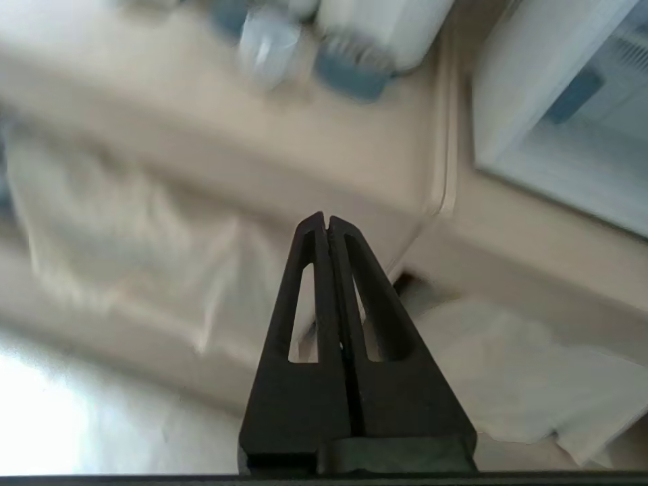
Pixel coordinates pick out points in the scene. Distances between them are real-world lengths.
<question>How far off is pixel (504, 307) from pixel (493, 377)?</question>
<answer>Measured in 3D, the distance from pixel (493, 377) to pixel (504, 307) is 33 centimeters.</answer>
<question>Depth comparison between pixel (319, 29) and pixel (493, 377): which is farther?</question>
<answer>Checking pixel (319, 29) against pixel (493, 377), the farther from the camera turns out to be pixel (493, 377).</answer>
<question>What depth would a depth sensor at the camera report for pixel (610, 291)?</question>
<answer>By my estimate, pixel (610, 291) is 59 centimeters from the camera.</answer>
